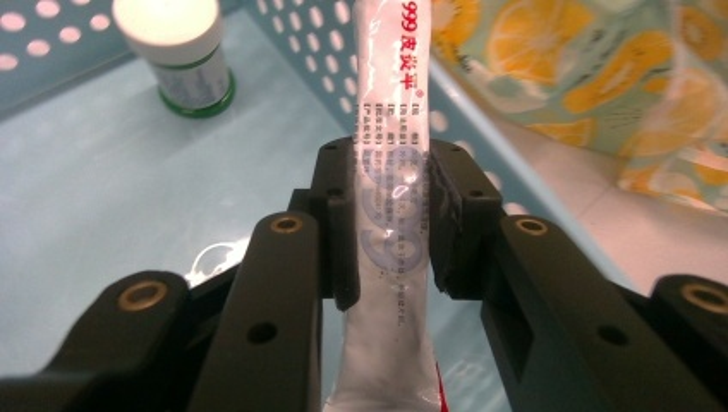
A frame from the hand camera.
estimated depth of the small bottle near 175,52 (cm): 15.4
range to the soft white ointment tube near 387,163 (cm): 9.0
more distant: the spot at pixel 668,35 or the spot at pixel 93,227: spot at pixel 93,227
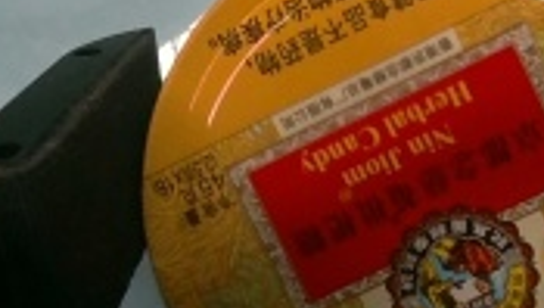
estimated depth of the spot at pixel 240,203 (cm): 8.2
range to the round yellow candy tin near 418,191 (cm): 7.5
